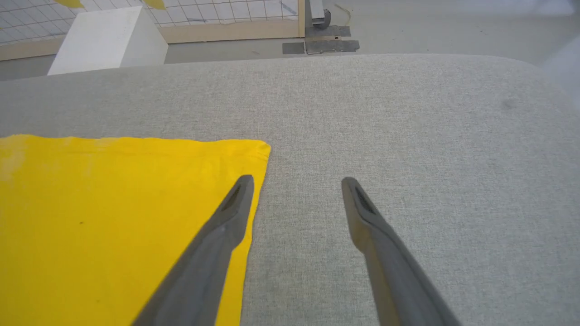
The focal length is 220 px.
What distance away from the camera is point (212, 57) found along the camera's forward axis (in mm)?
752

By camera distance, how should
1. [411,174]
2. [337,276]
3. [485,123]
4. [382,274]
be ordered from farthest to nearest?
[485,123], [411,174], [337,276], [382,274]

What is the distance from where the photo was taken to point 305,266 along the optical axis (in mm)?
169

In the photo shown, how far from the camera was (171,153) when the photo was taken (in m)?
0.208

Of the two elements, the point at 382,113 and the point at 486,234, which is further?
the point at 382,113

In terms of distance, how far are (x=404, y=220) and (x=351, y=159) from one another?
2.61 inches

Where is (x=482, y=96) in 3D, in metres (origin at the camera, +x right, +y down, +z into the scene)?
(0.207, -0.071, 0.234)

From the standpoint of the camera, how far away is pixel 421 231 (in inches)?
7.00

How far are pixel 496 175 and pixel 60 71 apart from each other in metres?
0.925

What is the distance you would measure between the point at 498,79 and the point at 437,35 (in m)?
0.647

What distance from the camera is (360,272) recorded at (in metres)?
0.167

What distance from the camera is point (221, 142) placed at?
211 millimetres

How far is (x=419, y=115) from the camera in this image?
0.222 m

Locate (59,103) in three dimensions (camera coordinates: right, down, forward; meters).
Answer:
(-0.266, -0.068, 0.246)

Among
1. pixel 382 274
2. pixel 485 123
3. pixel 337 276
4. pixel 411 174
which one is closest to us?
pixel 382 274

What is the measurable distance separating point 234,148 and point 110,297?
0.148 m

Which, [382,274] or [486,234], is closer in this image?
[382,274]

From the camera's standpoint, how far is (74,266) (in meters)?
0.169

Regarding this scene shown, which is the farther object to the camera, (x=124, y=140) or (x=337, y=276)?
(x=124, y=140)

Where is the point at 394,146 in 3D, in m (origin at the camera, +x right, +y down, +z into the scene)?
(0.097, -0.015, 0.208)

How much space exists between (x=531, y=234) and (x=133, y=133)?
372 millimetres

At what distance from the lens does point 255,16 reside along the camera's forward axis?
0.681 meters

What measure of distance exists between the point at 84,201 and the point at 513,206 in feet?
1.222
